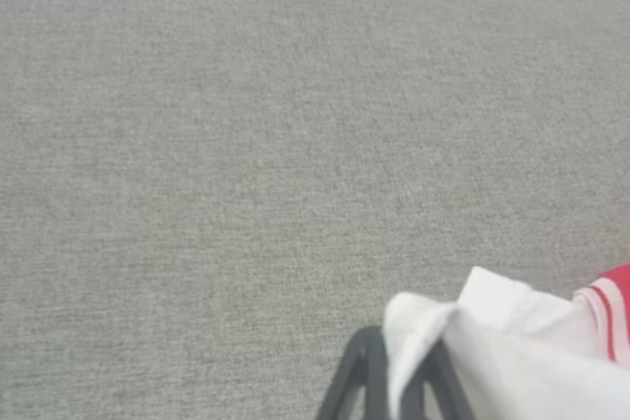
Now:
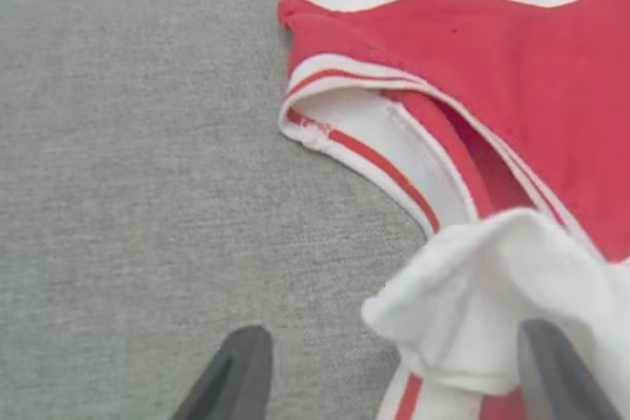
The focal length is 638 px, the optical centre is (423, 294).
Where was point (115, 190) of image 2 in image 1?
[126, 114]
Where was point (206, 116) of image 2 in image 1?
[192, 73]
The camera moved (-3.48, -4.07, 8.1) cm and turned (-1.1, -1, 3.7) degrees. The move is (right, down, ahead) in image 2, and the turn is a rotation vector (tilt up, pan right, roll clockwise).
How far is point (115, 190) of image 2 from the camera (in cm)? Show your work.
In image 1: (126, 114)
Lens distortion: small
Corrected for the turn = (126, 114) rotated by (1.1, 1, -3.7) degrees = (127, 121)
Shift in y = 121 - 190 = -69 px
Pixels from centre = 121 - 294 = -173 px
Depth = (focal length · move down - pixels from centre · move ahead) / shift = (638 · (-4.07) - (-173) · 8.1) / (-69) = (-2596.66 - (-1401.3)) / (-69) = -1195.36 / (-69) = 17.3 cm
